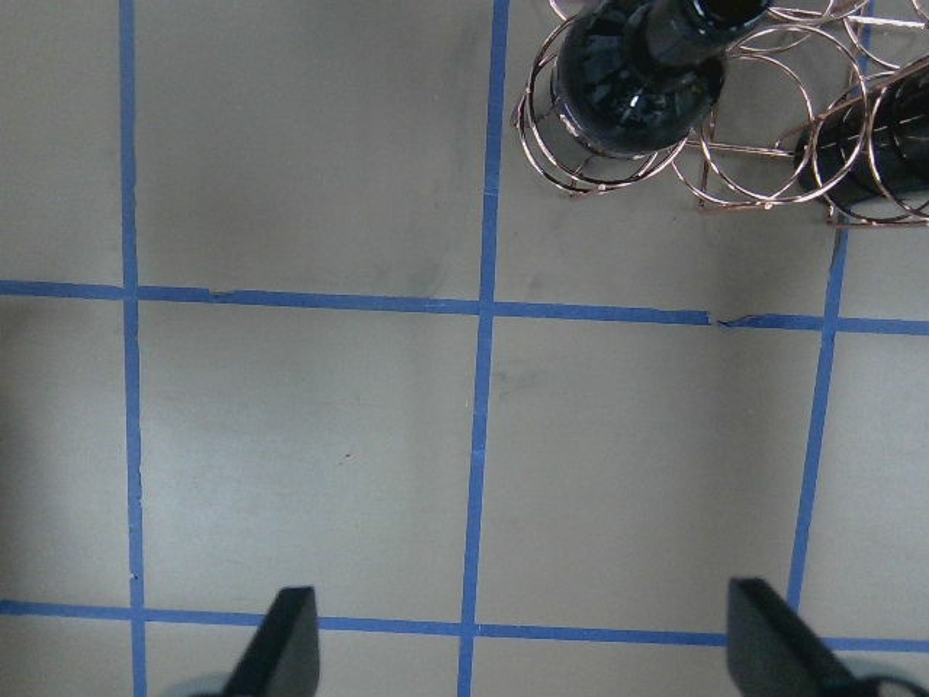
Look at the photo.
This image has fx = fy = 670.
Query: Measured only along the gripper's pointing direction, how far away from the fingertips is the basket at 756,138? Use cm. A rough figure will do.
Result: ~30cm
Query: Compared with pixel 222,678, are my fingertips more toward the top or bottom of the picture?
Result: top
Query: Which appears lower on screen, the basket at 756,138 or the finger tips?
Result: the finger tips
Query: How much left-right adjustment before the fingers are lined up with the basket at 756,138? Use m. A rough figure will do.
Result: right 0.18m
